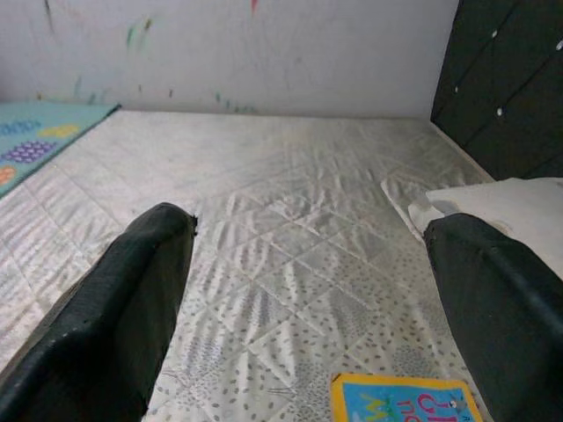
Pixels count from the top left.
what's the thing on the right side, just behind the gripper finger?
it looks like a white pillow or cushion.

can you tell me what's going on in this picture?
a gripper with two black fingers is over a bed with a pale quilted cover, with a few things lying on it and a marked-up wall behind.

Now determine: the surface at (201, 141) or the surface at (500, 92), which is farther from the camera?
The surface at (201, 141).

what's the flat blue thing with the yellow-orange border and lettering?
a small printed booklet or packet

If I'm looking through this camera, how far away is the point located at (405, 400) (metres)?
0.461 m.

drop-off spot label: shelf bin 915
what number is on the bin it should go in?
it should go in bin 915.

